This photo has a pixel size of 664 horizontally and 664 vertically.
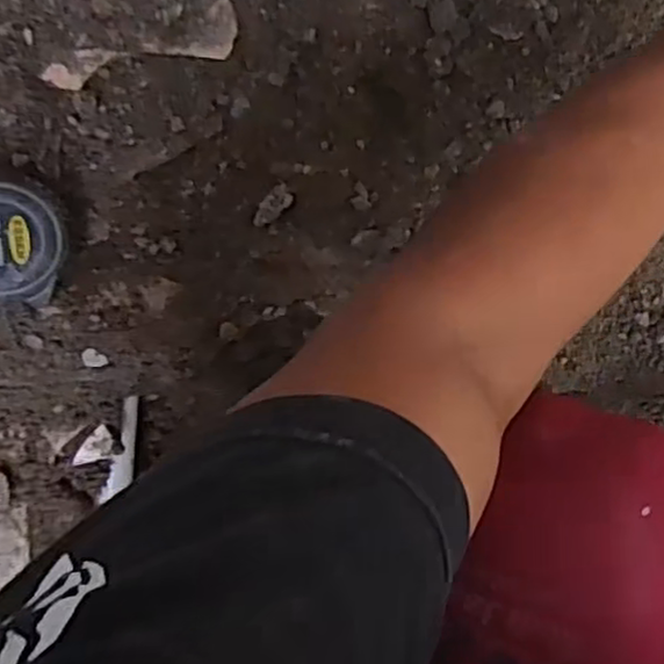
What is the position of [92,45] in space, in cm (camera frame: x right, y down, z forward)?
(-13.1, -16.6, 48.5)

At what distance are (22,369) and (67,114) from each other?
0.152 metres

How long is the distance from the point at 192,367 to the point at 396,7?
0.861 feet

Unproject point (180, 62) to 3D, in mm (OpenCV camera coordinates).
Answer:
(-83, -159, 484)

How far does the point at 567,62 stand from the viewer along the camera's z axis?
1.557 feet

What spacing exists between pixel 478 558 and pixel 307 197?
28.7 centimetres

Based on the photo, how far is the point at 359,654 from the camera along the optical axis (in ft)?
0.627

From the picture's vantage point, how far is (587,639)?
10.61 inches

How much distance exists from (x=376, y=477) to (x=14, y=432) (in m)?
0.413

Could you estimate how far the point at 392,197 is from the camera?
502 millimetres

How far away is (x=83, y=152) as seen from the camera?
0.491 metres

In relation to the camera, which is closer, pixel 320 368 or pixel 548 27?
pixel 320 368

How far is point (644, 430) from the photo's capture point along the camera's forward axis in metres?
0.309

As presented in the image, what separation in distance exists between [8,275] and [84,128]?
3.76 inches

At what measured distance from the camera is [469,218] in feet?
0.943

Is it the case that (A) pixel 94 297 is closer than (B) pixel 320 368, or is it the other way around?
(B) pixel 320 368

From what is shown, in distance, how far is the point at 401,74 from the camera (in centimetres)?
49.7

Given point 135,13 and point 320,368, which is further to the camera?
point 135,13

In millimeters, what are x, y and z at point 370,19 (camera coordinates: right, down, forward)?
(28, -198, 494)

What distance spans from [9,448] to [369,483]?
1.380 feet

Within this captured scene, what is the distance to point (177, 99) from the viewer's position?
48.8cm
